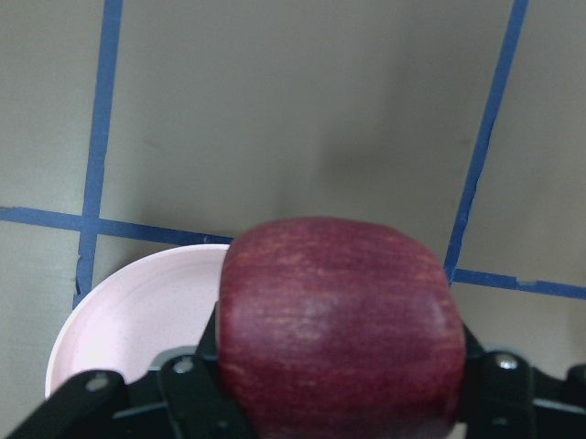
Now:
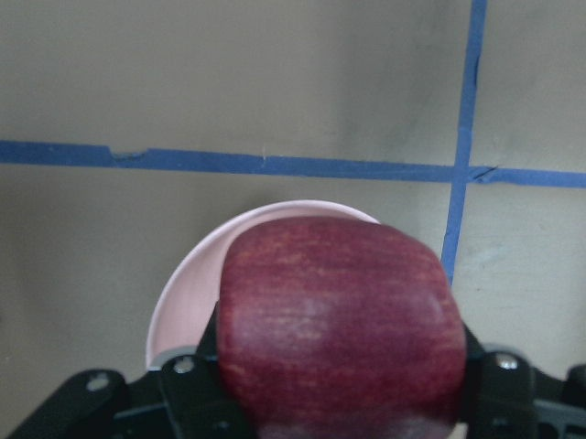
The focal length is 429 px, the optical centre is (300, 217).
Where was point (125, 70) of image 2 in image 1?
[538, 234]
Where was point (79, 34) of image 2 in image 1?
[519, 211]
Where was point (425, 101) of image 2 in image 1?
out of view
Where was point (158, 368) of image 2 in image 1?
on the gripper
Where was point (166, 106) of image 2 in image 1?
[553, 256]
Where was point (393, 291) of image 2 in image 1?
moved
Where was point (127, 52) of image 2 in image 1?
[542, 223]
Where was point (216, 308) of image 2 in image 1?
on the gripper
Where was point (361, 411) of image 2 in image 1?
moved
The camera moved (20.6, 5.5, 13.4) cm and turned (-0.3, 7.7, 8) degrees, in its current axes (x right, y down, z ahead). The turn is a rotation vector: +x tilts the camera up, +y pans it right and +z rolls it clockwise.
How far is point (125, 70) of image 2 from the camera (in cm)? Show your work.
In image 1: (538, 234)
Lens distortion: small
Without the rotation = (538, 234) rotated by (0.3, -7.7, -8) degrees = (467, 203)
Parallax in x = 467 − 125 = 342 px
Pixels from centre = 467 − 300 = 167 px
Depth = (focal length × move right − pixels from centre × move ahead) ÷ parallax = (429 × 20.6 − 167 × 13.4) ÷ 342 = (8837.4 − 2237.8) ÷ 342 = 6599.6 ÷ 342 = 19.3 cm
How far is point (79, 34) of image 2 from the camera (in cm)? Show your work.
In image 1: (519, 211)
Lens distortion: small
Without the rotation = (519, 211) rotated by (0.3, -7.7, -8) degrees = (448, 184)
Parallax in x = 448 − 79 = 369 px
Pixels from centre = 448 − 300 = 148 px
Depth = (focal length × move right − pixels from centre × move ahead) ÷ parallax = (429 × 20.6 − 148 × 13.4) ÷ 369 = (8837.4 − 1983.2) ÷ 369 = 6854.2 ÷ 369 = 18.6 cm
